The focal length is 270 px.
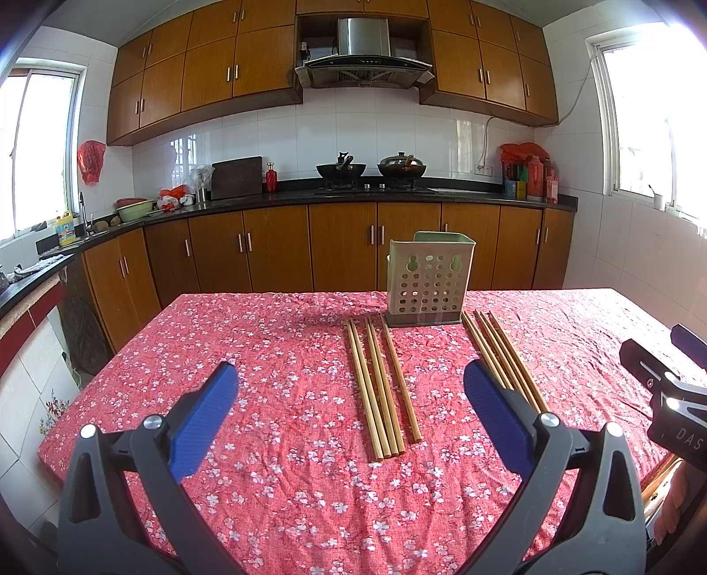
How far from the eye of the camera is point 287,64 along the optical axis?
1230 mm

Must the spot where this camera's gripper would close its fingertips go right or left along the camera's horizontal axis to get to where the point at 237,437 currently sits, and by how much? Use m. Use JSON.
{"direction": "left", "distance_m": 0.118}

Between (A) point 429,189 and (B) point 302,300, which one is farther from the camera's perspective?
(A) point 429,189

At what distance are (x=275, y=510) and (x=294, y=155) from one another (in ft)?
6.70

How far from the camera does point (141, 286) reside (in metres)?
1.37

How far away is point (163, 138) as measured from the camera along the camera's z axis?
163.3 centimetres

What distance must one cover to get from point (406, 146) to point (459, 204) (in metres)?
0.71

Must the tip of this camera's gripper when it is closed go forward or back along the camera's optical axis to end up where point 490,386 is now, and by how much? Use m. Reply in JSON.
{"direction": "back", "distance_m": 0.046}

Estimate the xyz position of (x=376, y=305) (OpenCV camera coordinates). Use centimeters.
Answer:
(4.5, 3.2, 50.7)

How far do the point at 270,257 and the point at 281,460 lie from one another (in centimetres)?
141.2

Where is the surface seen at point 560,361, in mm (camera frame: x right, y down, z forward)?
(316, 111, 312)

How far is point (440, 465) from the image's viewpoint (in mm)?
202

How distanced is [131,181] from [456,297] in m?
2.70

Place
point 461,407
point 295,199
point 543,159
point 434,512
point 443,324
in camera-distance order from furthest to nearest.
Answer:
point 543,159, point 295,199, point 443,324, point 461,407, point 434,512

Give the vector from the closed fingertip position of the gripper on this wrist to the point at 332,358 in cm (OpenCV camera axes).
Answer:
(-2.8, 6.0, 23.4)

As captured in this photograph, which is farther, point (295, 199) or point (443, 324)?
point (295, 199)

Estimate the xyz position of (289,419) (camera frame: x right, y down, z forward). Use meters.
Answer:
(-0.067, 0.140, 0.261)

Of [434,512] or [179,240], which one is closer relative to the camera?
[434,512]

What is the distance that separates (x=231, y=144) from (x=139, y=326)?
1470 millimetres

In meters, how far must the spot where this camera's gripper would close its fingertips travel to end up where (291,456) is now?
0.16

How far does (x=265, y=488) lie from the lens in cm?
18.1

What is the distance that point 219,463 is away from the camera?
0.20 m

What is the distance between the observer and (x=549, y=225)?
1.51 metres

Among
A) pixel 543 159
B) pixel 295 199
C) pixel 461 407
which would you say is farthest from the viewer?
pixel 543 159

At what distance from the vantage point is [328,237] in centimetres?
149.7

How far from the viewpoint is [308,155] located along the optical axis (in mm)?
1808

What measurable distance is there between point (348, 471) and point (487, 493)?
0.13m
